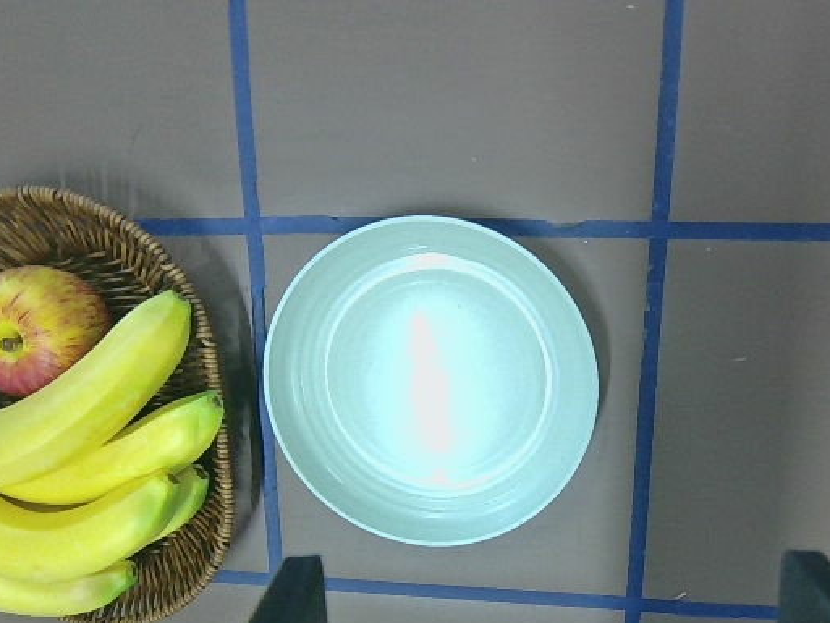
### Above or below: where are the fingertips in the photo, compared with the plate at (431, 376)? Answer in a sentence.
In the photo, the fingertips are below the plate at (431, 376).

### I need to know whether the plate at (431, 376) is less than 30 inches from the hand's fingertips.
Yep.

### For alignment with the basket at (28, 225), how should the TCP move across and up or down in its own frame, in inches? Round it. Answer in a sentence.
To center the basket at (28, 225) on the tool axis, the gripper moves 12 inches to the left and 3 inches up.

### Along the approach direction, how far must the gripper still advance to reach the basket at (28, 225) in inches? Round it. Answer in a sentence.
Measured along the approach axis, the fingertips are short of the basket by 12 inches.

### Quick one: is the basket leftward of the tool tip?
Yep.

